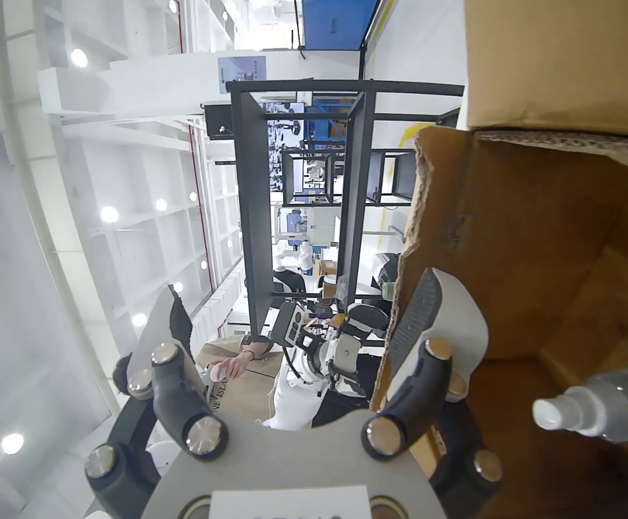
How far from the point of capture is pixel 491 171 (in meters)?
0.176

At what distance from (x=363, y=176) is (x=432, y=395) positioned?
0.652 m

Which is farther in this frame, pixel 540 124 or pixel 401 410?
pixel 540 124

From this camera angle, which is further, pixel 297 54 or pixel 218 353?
pixel 297 54

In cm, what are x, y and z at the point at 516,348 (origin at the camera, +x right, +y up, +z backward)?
(22.5, -10.0, -26.2)

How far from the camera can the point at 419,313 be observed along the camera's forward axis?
0.087m

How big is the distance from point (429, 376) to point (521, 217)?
7.80 inches

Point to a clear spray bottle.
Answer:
(583, 414)

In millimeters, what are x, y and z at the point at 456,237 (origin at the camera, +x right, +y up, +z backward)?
(118, 17, -201)

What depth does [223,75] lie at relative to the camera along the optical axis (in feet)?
9.780

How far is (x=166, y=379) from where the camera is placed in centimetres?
6.7

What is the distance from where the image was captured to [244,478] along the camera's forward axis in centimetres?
4.9

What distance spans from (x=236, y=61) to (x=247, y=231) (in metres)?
3.425

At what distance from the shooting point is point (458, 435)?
72 millimetres

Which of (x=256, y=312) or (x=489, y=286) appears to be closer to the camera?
(x=489, y=286)

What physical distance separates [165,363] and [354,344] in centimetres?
33.8

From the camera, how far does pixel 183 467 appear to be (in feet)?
0.166

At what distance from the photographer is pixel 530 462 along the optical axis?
17.7 cm
